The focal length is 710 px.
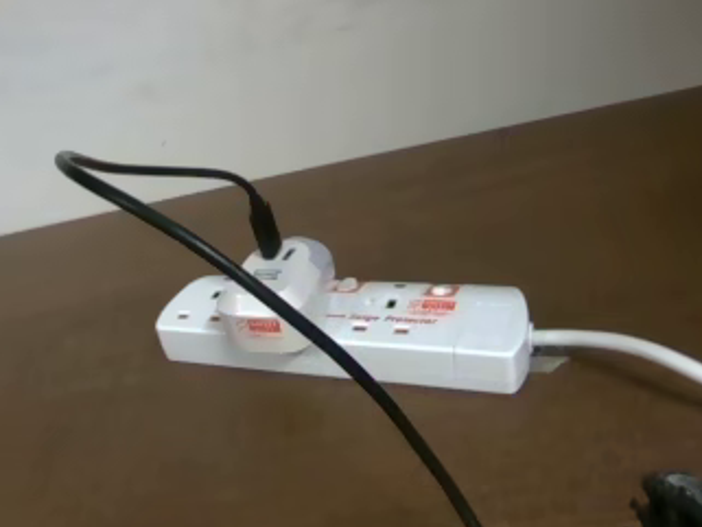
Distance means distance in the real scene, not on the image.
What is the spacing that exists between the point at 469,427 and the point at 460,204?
22.1 cm

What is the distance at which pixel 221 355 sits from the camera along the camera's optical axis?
15.81 inches

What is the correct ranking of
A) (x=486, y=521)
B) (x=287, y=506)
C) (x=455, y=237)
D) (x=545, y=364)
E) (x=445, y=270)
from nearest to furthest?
(x=486, y=521), (x=287, y=506), (x=545, y=364), (x=445, y=270), (x=455, y=237)

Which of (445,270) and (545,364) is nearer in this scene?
(545,364)

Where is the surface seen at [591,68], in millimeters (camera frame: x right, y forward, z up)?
(201, 610, 164)

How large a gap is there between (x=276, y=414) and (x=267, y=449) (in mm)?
24

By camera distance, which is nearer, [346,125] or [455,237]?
[455,237]

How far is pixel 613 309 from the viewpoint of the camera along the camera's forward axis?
1.287 feet

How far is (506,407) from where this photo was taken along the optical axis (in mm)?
342

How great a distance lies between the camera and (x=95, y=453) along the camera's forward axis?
0.359m

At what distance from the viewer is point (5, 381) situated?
425 millimetres

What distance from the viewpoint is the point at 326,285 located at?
38.6cm

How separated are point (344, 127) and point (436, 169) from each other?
3.61 inches

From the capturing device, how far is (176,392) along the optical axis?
390 mm

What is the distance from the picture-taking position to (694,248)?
0.428 meters

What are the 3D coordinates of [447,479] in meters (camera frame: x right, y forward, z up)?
(0.038, 0.290, -0.087)

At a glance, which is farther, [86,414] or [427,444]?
[86,414]

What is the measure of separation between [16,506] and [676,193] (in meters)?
0.438

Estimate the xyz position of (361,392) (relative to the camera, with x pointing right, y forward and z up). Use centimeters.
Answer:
(0.5, 36.6, -6.6)

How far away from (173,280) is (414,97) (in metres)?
0.260

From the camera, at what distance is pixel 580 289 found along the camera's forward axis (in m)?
0.412

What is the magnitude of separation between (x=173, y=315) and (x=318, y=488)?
0.484 ft

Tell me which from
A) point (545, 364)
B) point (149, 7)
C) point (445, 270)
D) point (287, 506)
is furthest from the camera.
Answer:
point (149, 7)
